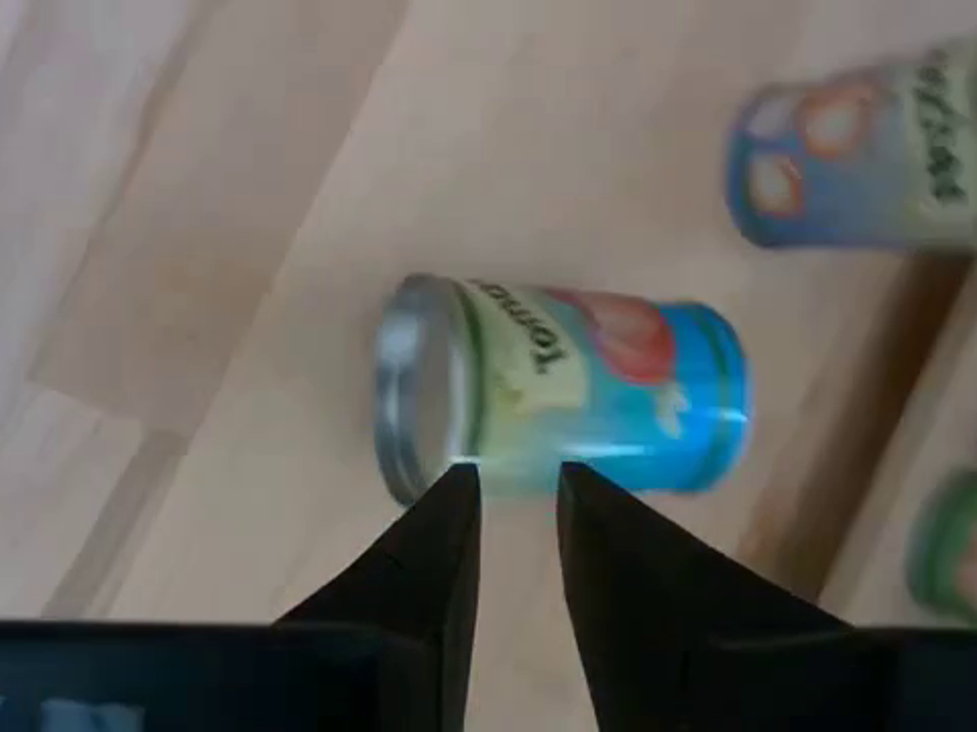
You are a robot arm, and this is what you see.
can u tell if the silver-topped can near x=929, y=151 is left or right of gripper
right

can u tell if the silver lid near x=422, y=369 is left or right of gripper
left

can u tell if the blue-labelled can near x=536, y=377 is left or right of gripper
right

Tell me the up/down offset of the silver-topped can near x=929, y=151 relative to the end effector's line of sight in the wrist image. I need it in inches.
up: 2.0 inches

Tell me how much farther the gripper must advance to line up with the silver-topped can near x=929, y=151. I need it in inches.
4.0 inches

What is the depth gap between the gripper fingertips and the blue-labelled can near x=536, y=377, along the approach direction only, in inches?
2.4 inches

